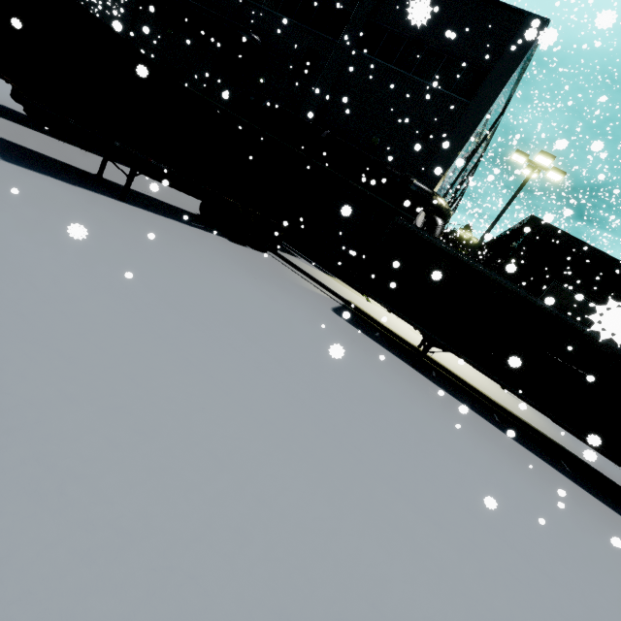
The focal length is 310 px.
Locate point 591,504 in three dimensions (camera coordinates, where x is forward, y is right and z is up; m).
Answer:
(8.59, 7.77, -5.36)

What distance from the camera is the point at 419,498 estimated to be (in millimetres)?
4465

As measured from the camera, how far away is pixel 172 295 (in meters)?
5.70

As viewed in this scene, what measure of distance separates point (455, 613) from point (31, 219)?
8.01 meters

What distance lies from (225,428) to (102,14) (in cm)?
6861

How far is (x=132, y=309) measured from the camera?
463 cm

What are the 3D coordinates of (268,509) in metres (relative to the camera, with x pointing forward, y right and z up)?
(2.98, -0.41, -1.92)

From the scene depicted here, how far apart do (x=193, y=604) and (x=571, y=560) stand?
261 inches

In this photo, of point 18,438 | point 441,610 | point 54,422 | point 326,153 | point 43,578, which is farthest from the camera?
point 326,153

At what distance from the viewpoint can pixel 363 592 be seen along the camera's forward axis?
279 centimetres

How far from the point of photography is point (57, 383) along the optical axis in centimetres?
291

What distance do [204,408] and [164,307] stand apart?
2.27 metres

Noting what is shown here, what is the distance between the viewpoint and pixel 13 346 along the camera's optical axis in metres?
2.99

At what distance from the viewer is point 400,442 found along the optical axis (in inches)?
219

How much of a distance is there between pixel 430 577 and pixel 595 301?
1093 inches

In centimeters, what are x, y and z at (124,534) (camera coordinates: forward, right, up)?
(219, -131, -158)

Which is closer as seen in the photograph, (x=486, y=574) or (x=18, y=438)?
(x=18, y=438)

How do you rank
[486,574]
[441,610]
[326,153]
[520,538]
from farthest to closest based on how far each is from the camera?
[326,153] > [520,538] > [486,574] > [441,610]

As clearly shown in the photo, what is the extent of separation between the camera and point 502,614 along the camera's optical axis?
3.44 meters

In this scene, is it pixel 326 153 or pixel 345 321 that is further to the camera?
pixel 326 153

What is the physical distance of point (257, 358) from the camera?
17.7ft

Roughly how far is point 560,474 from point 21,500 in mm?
12520

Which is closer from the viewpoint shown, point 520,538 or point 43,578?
point 43,578
